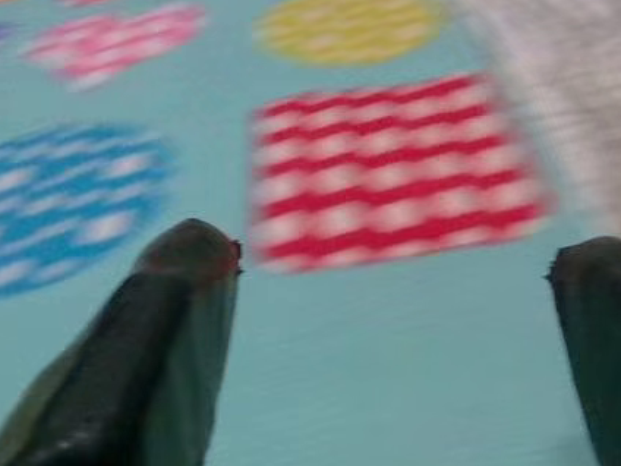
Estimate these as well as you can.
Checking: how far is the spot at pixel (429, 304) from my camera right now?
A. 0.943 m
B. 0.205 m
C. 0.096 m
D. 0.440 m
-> B
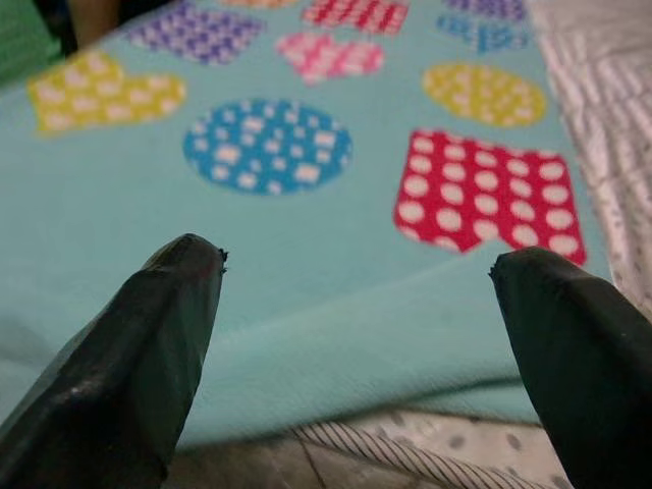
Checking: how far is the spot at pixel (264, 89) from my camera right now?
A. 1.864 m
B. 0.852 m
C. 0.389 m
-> C
